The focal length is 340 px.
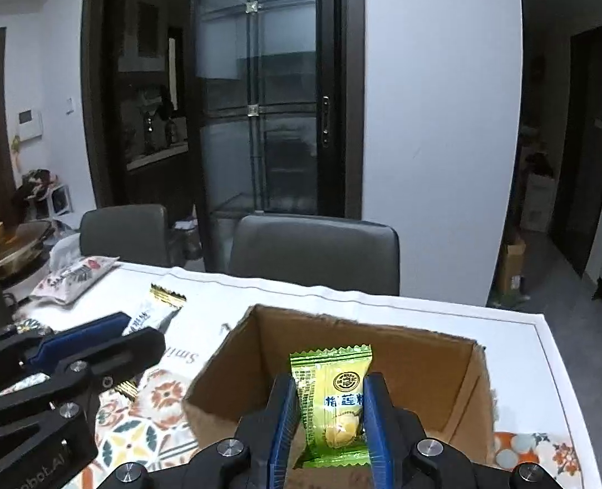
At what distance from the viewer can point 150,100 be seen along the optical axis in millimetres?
2696

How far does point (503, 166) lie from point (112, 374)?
135.3cm

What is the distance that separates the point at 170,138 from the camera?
10.044ft

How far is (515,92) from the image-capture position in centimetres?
99.2

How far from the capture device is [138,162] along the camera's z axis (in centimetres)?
215.1

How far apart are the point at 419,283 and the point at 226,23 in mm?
1469

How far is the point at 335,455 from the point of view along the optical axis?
4.10 inches

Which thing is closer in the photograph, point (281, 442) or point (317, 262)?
point (281, 442)

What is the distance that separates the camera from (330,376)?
112mm

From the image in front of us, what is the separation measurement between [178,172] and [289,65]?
1.510m

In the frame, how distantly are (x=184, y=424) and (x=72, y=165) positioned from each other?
200.2cm

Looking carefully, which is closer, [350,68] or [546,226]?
[350,68]

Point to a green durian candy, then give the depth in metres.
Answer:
[333, 403], 0.107 metres

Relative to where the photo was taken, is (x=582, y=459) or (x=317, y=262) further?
(x=317, y=262)

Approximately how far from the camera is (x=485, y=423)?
0.641 feet

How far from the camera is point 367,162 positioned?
4.219 feet

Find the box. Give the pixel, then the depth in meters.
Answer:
[235, 369], 0.309 meters

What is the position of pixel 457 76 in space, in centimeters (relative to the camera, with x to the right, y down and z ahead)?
(54.4, -63.0, 104.6)

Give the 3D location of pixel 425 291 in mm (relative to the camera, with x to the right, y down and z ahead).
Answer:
(541, 197, 1418)
